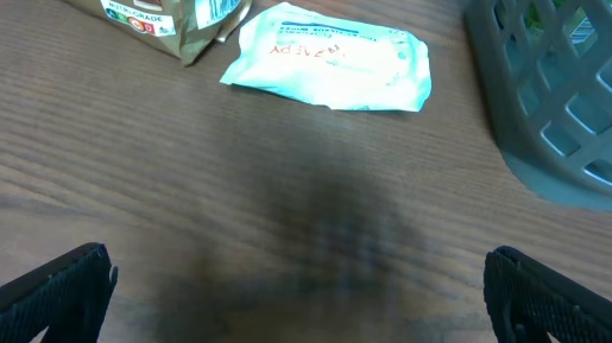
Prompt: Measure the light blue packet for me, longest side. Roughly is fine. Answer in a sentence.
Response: The longest measurement of the light blue packet is around 13 cm.

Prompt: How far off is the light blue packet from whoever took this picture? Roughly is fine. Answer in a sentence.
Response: In camera coordinates, the light blue packet has a depth of 23 cm.

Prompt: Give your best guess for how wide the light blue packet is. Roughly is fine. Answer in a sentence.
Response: The true width of the light blue packet is 6 cm.

